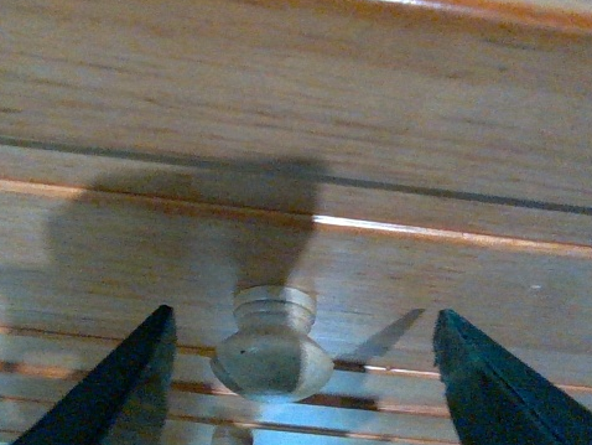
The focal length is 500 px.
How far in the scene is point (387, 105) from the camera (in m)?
0.063

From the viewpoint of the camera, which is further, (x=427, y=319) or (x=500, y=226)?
(x=427, y=319)

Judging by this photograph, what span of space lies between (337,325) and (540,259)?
4.6 cm

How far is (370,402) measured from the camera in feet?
0.543

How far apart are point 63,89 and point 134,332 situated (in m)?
0.043

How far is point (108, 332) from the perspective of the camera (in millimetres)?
126

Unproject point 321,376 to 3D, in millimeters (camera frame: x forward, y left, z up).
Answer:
(98, -5, -30)

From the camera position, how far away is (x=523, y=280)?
0.318 feet

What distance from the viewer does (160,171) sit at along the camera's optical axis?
0.243 ft

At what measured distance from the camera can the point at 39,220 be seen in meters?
0.084

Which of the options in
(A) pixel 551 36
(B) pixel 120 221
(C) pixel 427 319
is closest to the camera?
(A) pixel 551 36

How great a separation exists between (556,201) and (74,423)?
77mm

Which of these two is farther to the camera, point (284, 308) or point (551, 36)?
point (284, 308)

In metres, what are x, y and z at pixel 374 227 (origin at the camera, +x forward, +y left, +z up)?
(0.084, -0.013, -0.001)

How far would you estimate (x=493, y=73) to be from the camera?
0.192 feet

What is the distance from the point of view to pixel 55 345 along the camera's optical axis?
13.5cm

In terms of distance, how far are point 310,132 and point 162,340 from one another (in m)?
0.045

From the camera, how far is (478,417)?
8.7cm

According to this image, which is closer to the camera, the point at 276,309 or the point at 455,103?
the point at 455,103

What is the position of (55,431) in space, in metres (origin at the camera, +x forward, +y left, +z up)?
(0.063, 0.032, -0.028)

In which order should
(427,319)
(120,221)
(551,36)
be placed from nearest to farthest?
(551,36) → (120,221) → (427,319)

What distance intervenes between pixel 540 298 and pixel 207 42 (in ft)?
0.274

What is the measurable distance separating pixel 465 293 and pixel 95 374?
71mm
